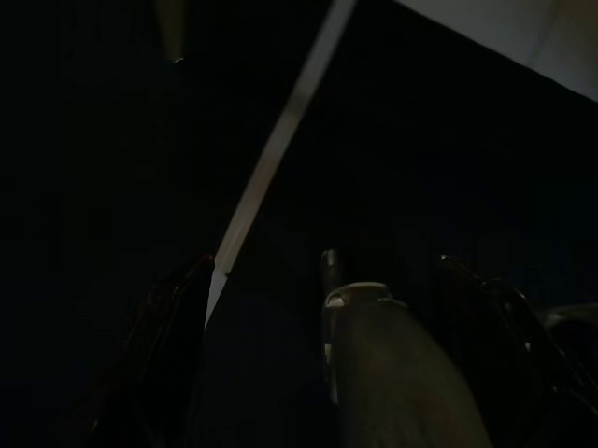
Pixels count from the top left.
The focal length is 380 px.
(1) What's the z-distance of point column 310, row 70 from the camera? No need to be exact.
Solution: Approx. 54 cm
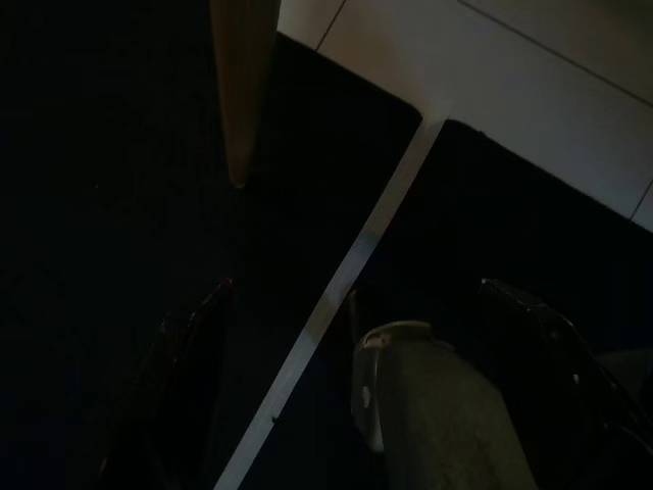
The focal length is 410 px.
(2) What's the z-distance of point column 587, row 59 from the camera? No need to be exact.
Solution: Approx. 56 cm
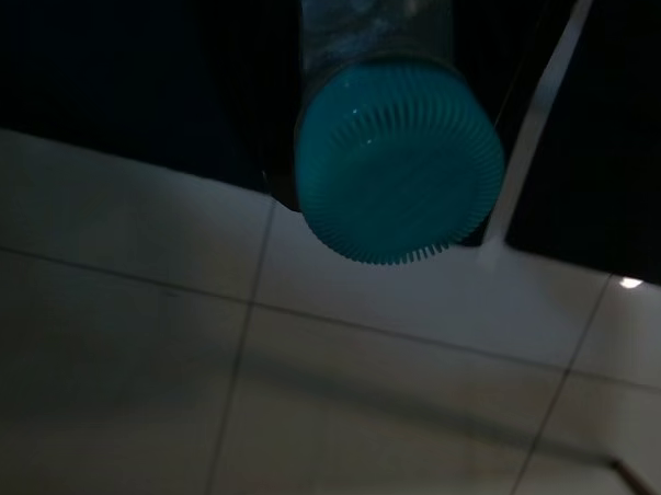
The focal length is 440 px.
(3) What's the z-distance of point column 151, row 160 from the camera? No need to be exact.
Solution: Approx. 54 cm
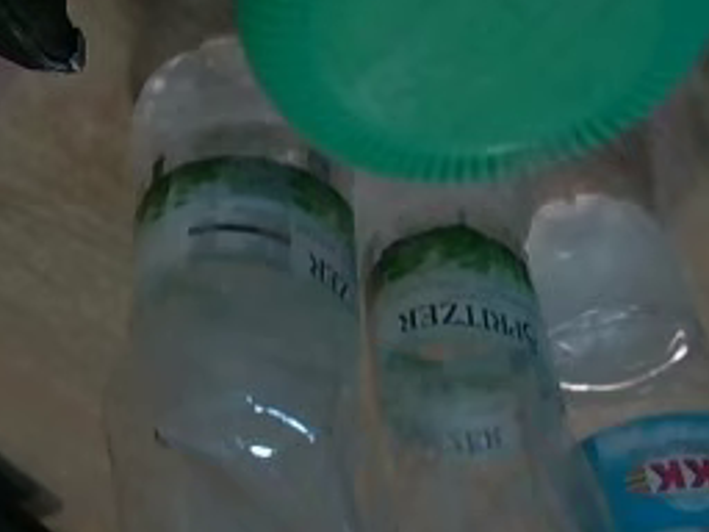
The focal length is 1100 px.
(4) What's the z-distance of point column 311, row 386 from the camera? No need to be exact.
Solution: Approx. 25 cm
